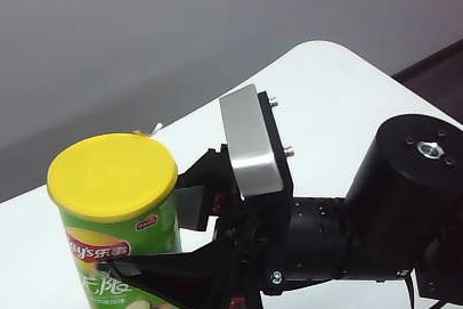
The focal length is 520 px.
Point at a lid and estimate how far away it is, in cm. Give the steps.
Pixel: (108, 177)
Edge pixels: (47, 177), (176, 177)
Apparent size = 176 - 47 = 129 px
Physical size ≈ 7.0 cm
Depth = focal length * physical size / apparent size = 520 * 7.0 / 129 = 28.2 cm
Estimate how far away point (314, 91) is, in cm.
67.2
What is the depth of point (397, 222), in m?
0.278
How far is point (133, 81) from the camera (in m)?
1.004
